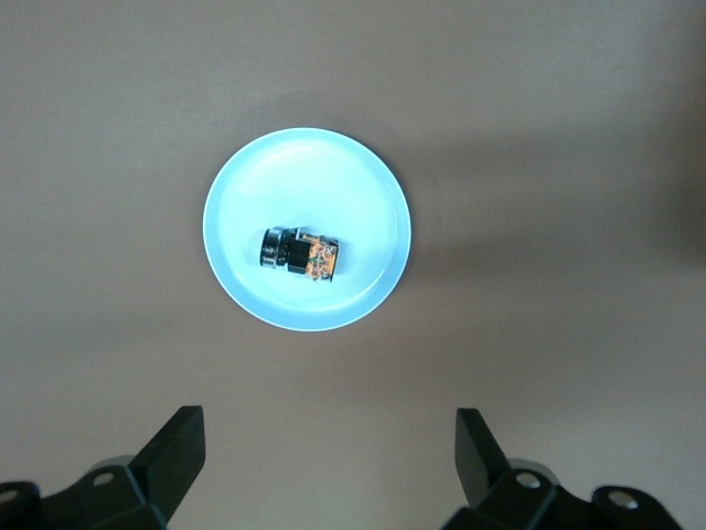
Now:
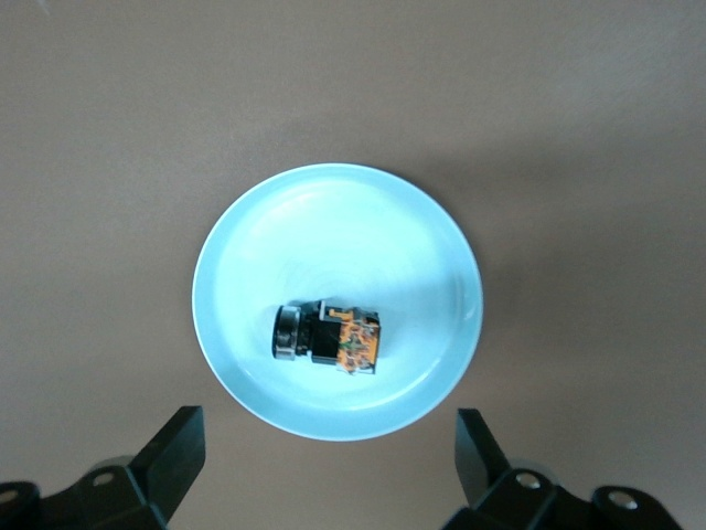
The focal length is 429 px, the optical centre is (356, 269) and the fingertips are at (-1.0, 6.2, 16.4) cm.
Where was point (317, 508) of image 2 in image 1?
[282, 383]
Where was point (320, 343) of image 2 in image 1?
[295, 256]
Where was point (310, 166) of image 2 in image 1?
[297, 128]
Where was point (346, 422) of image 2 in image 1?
[308, 319]
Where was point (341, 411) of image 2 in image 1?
[305, 311]
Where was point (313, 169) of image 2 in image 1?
[300, 131]
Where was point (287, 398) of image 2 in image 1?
[267, 298]
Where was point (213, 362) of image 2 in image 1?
[215, 268]
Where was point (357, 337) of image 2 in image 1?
[321, 254]
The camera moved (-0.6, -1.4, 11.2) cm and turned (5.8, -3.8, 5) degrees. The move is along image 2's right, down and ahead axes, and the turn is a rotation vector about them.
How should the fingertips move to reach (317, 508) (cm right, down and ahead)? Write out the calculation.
Match in image 1: (282, 383)
Lens distortion: small
Without the rotation = (282, 383) rotated by (-5.8, 3.8, -5) degrees = (321, 435)
Disparity in y = 435 - 508 = -73 px
Pixels from centre = 435 - 269 = 166 px
Depth = (focal length * move down - pixels from centre * move ahead) / disparity = (429 * (-1.4) - 166 * 11.2) / (-73) = (-600.6 - 1859.2) / (-73) = -2459.8 / (-73) = 33.7 cm
Right of the camera = (x - centre x) * depth / focal length = (317 - 356) * 33.7 / 429 = -3.1 cm
Down from the camera = (y - centre y) * depth / focal length = (508 - 269) * 33.7 / 429 = 18.8 cm
Offset = (right, down, depth) - fingertips = (-3.1, 18.8, 33.7) - (-1.0, 6.2, 16.4) = (-2.1, 12.6, 17.3) cm
If I closed now, would that point be between the fingertips? no
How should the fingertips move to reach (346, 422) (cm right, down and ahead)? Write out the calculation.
Match in image 1: (308, 319)
Lens distortion: small
Without the rotation = (308, 319) rotated by (-5.8, 3.8, -5) degrees = (343, 366)
Disparity in y = 366 - 422 = -56 px
Pixels from centre = 366 - 269 = 97 px
Depth = (focal length * move down - pixels from centre * move ahead) / disparity = (429 * (-1.4) - 97 * 11.2) / (-56) = (-600.6 - 1086.4) / (-56) = -1687 / (-56) = 30.1 cm
Right of the camera = (x - centre x) * depth / focal length = (346 - 356) * 30.1 / 429 = -0.7 cm
Down from the camera = (y - centre y) * depth / focal length = (422 - 269) * 30.1 / 429 = 10.7 cm
Offset = (right, down, depth) - fingertips = (-0.7, 10.7, 30.1) - (-1.0, 6.2, 16.4) = (0.3, 4.5, 13.7) cm
If I closed now, would that point be between the fingertips? no
